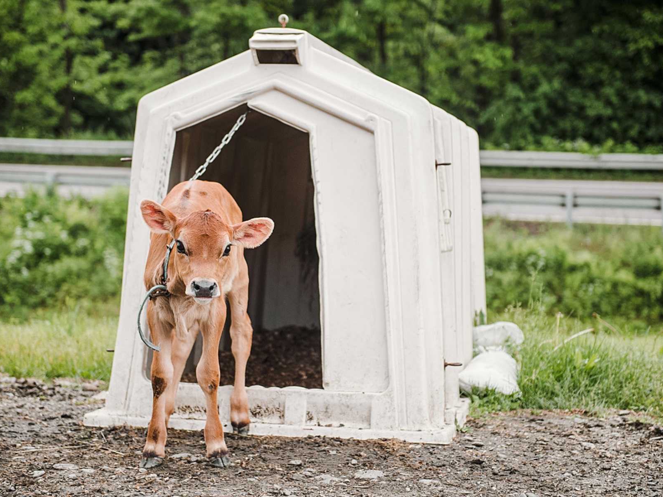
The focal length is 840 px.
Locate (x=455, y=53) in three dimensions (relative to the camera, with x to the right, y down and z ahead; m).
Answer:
(3.05, -4.79, 20.49)

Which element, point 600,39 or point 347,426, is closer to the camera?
point 347,426

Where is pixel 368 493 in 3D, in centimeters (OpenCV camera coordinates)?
(17, 114, 391)

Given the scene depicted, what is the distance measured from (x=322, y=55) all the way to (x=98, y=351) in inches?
135

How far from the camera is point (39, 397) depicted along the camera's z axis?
5.95 m

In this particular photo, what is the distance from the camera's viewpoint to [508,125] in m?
18.9

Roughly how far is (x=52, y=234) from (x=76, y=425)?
23.8ft

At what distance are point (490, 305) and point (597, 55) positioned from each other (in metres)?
10.8

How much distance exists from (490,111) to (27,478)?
53.6ft

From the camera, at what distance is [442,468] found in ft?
14.1

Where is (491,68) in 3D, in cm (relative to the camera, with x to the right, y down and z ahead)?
(371, -417, 1931)

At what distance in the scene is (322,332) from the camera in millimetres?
4867

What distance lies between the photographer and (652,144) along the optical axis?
1867cm

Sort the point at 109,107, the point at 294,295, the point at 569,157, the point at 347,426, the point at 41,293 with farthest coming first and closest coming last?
the point at 109,107 > the point at 569,157 > the point at 41,293 > the point at 294,295 > the point at 347,426

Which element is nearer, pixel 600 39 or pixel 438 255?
pixel 438 255

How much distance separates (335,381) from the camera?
4887 millimetres

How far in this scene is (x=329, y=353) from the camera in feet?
16.0

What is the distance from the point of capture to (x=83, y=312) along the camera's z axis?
34.9 ft

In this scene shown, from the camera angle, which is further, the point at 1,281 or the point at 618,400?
the point at 1,281

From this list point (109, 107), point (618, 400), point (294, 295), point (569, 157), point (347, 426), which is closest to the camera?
point (347, 426)

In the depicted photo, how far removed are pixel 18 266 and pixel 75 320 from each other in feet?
12.2

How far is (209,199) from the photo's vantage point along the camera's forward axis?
184 inches

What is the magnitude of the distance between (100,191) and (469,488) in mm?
11135
